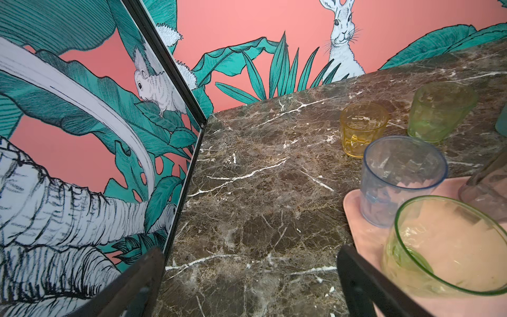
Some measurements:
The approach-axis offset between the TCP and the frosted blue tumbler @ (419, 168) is 14.1 cm.
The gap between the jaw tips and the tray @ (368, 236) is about 30.7 cm.
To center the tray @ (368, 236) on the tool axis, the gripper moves 20.9 cm right and 16.7 cm down.
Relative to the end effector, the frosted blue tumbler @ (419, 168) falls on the right.
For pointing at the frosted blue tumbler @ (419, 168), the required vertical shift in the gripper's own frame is down.
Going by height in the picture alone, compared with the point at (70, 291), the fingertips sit higher.
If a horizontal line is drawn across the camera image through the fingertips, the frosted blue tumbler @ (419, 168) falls above it.
